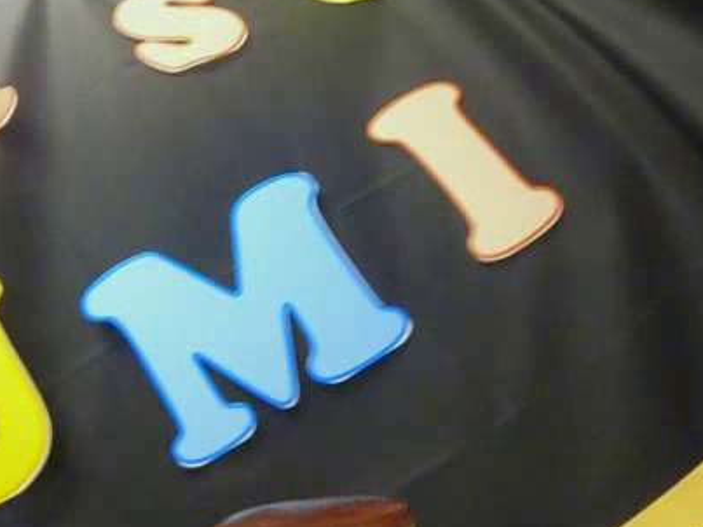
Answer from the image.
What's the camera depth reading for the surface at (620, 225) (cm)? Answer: 76.5 centimetres
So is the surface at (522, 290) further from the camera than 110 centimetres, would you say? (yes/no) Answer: No
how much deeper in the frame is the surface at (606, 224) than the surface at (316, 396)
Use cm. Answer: 10.6 centimetres
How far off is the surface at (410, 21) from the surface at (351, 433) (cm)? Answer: 72.8 centimetres
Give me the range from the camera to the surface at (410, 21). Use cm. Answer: 86.4 centimetres
